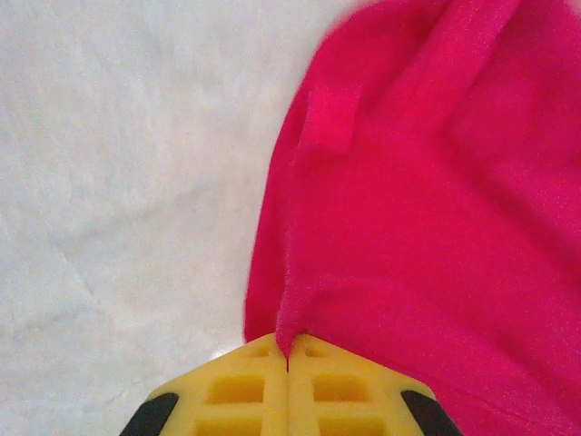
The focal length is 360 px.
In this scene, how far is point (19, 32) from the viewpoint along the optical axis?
0.761 ft

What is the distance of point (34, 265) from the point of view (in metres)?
0.24

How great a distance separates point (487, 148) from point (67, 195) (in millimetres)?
253

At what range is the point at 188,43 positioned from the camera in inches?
8.51

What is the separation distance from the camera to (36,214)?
0.24 metres

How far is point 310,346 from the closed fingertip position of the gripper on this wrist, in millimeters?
14

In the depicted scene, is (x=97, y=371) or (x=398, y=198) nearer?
(x=398, y=198)

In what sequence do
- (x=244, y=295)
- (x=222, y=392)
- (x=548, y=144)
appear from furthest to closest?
(x=244, y=295) > (x=548, y=144) > (x=222, y=392)

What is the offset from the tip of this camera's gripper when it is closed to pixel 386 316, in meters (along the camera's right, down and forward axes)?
(0.053, 0.017, 0.097)

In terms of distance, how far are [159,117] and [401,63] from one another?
14.6 centimetres

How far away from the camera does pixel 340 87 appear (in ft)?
0.63

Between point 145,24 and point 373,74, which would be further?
point 145,24

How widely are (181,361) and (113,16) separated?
223 millimetres

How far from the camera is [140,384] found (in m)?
0.23

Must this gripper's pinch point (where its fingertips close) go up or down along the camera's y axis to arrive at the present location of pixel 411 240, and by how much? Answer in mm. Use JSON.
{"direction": "up", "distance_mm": 24}

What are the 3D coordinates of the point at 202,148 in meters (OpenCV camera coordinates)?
(-0.051, -0.043, 0.218)

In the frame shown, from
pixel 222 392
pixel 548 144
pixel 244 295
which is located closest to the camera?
pixel 222 392

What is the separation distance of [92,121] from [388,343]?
0.736 feet

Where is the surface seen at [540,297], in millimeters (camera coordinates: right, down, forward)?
(130, 40, 180)

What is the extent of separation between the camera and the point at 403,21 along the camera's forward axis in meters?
0.19

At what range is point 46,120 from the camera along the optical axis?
0.23 metres

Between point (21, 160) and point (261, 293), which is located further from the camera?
point (21, 160)

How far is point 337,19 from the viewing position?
0.20 m

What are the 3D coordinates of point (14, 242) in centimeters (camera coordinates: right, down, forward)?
(-18.4, 1.6, 24.1)

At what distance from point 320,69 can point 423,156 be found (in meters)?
0.07

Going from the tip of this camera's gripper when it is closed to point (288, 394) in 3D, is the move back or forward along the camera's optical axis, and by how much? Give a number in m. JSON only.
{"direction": "back", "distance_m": 0.030}

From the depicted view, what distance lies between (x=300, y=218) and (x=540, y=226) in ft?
0.40
